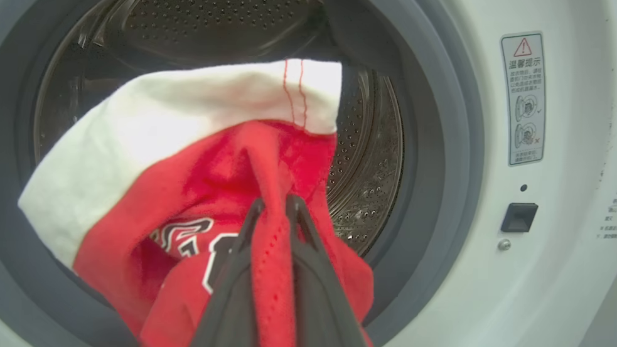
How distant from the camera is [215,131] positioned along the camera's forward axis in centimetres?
9.8

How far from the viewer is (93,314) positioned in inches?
8.80

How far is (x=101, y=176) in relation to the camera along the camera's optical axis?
9.5cm

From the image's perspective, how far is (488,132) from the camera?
200 millimetres

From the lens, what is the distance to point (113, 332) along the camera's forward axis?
0.733 ft

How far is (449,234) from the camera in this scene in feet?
0.71

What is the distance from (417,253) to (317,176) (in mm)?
156

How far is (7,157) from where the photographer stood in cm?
17.8

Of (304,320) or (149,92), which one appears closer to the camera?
(304,320)

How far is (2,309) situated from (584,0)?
392mm

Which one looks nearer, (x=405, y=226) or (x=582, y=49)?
(x=582, y=49)

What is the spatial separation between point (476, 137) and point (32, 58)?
0.915 ft

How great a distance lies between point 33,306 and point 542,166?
0.35m

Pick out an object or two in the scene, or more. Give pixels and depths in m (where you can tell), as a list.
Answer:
- washing machine (567, 142): 0.209 m
- drum (215, 10)
- red garment (227, 186): 0.097 m
- grey seal (427, 93): 0.186 m

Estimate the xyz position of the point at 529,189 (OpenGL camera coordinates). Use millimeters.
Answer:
(149, -11, -220)

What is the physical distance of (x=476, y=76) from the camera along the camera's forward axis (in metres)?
0.18

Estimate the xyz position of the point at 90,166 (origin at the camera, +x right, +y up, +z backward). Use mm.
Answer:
(-72, 2, -95)
